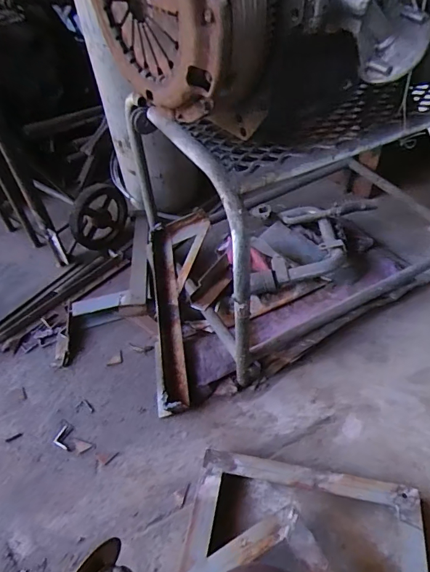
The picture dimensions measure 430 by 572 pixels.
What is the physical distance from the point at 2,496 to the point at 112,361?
33.2cm

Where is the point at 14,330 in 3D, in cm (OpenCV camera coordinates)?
(-53.2, 11.8, 112.7)

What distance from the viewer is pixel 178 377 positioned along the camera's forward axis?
2.927 feet

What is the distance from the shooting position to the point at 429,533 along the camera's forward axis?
0.690 metres

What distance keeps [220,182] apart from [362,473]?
0.588 meters

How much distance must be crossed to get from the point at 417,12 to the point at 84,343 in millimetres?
888

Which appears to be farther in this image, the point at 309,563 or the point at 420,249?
the point at 420,249

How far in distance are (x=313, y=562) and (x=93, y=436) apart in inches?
18.91

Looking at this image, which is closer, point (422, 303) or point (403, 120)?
point (403, 120)

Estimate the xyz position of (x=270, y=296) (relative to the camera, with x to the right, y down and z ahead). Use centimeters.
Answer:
(13.1, 2.4, 100.7)

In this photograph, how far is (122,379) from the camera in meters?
0.960

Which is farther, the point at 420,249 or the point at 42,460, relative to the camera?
the point at 420,249

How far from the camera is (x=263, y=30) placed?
22.92 inches

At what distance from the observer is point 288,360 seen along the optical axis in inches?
36.52

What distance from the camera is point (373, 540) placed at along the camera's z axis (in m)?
0.700

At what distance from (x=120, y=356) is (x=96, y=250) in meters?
0.377

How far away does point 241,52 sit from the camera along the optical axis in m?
0.579

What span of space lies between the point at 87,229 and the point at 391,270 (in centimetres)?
82.0

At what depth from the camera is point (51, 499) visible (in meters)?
0.798

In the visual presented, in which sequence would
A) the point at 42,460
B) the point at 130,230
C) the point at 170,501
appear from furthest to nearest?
the point at 130,230
the point at 42,460
the point at 170,501

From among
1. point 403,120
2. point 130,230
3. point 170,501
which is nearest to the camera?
point 403,120

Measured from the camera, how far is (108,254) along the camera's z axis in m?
1.213

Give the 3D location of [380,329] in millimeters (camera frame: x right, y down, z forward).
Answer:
(379, 101, 974)
